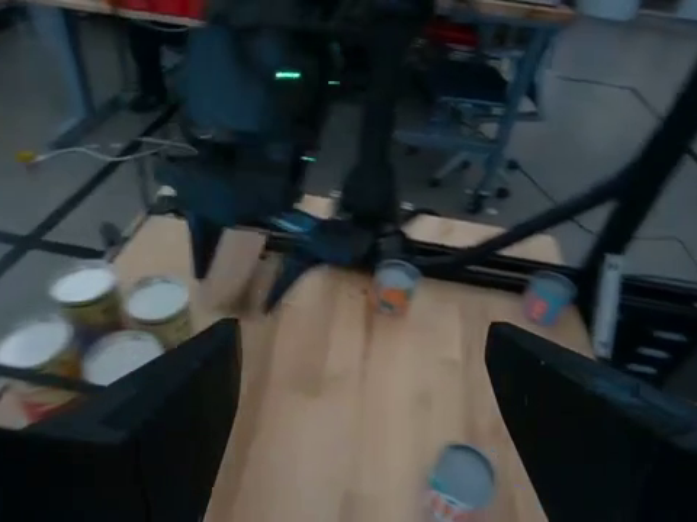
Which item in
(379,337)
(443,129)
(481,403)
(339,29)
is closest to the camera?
(339,29)

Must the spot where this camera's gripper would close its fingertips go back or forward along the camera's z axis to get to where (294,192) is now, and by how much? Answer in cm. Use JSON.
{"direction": "forward", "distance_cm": 24.6}

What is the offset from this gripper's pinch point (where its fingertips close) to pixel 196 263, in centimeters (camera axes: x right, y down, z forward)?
(-14.0, -1.8, 30.1)

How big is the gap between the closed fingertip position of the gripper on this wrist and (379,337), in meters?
0.58

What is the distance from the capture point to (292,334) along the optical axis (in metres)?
0.66

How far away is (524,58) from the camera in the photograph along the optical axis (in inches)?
84.99

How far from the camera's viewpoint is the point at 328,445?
54.2 cm

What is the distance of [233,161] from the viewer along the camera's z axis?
0.31m

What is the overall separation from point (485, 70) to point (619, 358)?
2.35m

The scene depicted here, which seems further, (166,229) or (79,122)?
(79,122)

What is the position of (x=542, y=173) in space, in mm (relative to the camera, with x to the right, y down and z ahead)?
(1218, -553, 3004)

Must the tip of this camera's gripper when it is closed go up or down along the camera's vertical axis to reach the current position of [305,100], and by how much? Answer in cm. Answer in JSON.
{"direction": "up", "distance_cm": 12.5}

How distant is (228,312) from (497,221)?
2.13m

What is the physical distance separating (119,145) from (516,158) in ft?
8.09

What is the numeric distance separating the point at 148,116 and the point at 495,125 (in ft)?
7.05

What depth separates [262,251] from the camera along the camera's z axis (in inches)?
31.21

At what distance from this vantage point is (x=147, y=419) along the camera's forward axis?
0.06m

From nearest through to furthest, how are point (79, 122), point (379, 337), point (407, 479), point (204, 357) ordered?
point (204, 357) → point (407, 479) → point (379, 337) → point (79, 122)

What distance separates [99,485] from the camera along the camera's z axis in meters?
0.05

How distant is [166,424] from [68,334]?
45.1 centimetres

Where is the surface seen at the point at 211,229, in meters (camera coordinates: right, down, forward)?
(-0.119, -0.027, 0.403)

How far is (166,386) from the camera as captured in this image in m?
0.07

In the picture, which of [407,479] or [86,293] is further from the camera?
[407,479]

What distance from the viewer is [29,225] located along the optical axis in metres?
2.07

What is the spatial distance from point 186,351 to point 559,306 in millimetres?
738

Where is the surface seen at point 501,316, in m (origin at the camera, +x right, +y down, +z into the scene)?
(0.240, 0.088, 0.745)

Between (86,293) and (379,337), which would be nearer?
(86,293)
